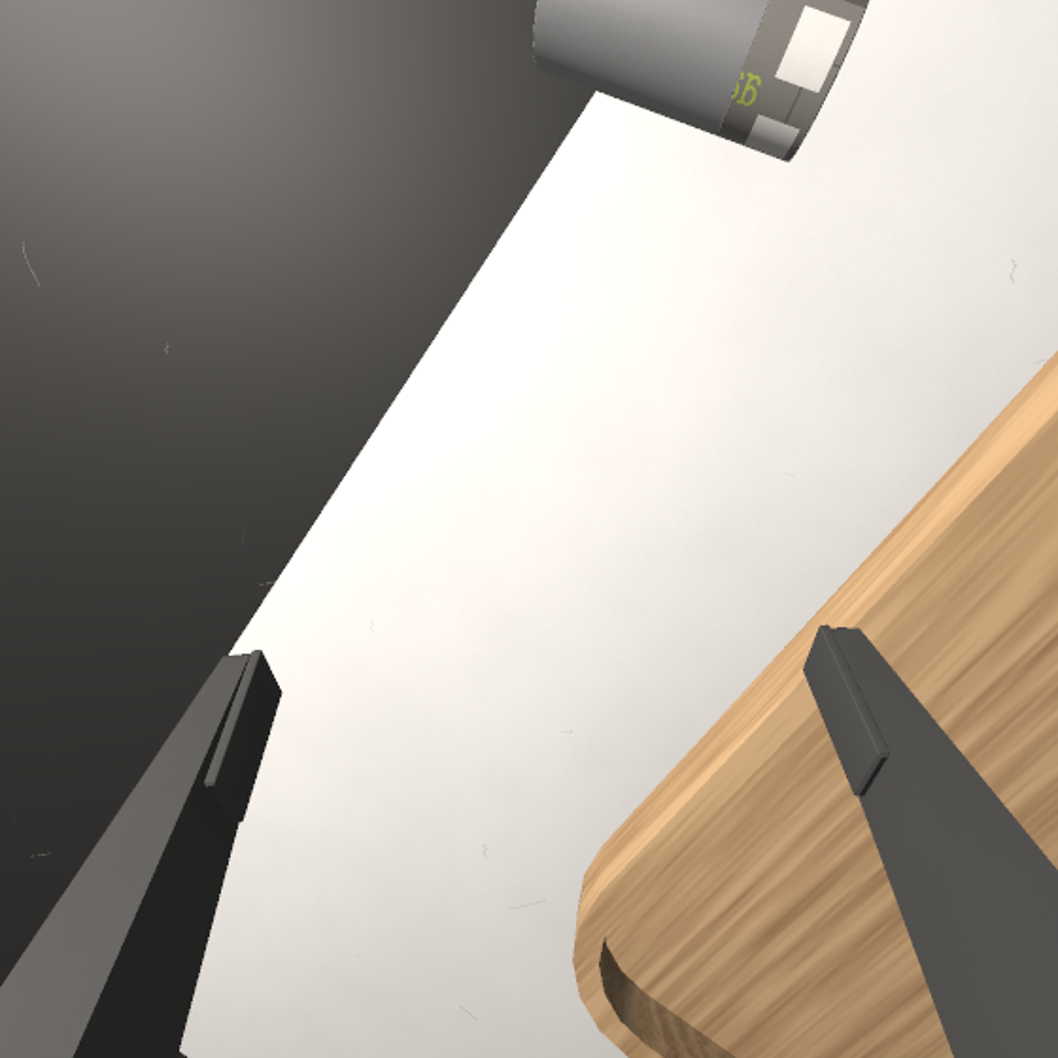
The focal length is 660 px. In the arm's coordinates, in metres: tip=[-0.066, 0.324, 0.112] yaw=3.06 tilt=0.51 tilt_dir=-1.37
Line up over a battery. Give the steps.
Battery: pixel (705, 59)
Going straight down, the gripper lands at: (569, 568)
Gap right in the picture: about 0.034 m
Gap up in the picture: about 0.113 m
Picture right, in the arm's axes = (cos(yaw), sin(yaw)) = (cos(3.06), sin(3.06)) = (-0.997, 0.082)
Picture up, in the arm's axes = (-sin(yaw), cos(yaw)) = (-0.082, -0.997)
Move = gap right * picture right + gap up * picture up = 0.034 * (-0.997, 0.082) + 0.113 * (-0.082, -0.997) = (-0.043, -0.110) m
New position = tip + move = (-0.066, 0.324) + (-0.043, -0.110) = (-0.109, 0.214) m
Length of the move = sqrt((-0.043)^2 + (-0.110)^2) = 0.118 m
Already lined up (within 0.02 m)? 0.118 >= 0.02, so no
